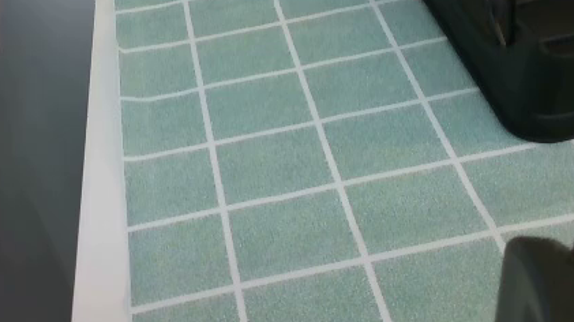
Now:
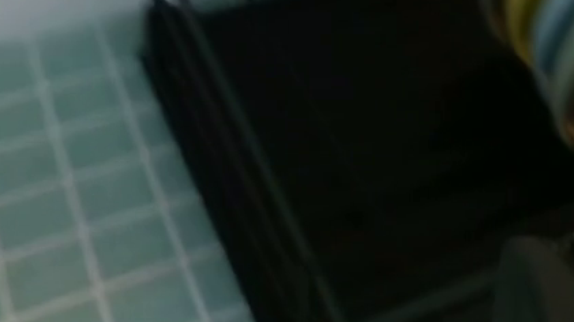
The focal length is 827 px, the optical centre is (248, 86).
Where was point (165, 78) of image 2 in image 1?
out of view
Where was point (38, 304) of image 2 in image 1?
[222, 31]
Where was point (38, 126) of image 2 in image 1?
out of view
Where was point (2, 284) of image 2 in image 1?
[187, 17]
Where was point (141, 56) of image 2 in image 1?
out of view
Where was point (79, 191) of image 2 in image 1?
out of view
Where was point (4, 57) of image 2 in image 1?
out of view
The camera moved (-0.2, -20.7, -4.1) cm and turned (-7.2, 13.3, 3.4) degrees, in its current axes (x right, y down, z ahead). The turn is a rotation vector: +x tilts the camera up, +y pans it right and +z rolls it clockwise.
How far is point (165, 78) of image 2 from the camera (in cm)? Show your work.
Same point in image 1: out of view, so can't triangulate
Depth by eye ≈ 56.5 cm
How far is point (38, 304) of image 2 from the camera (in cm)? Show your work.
Same point in image 1: (222, 31)
Lens distortion: small
Without the rotation = (222, 31) rotated by (7.2, -13.3, -3.4) degrees = (16, -72)
Shift in y = -72 − 304 = -376 px
Pixels from centre = -72 − 86 = -158 px
Depth = (focal length × move down − pixels from centre × move ahead) / shift = (827 × (-20.7) − (-158) × (-4.1)) / (-376) = (-17118.9 − 647.8) / (-376) = -17766.7 / (-376) = 47.3 cm
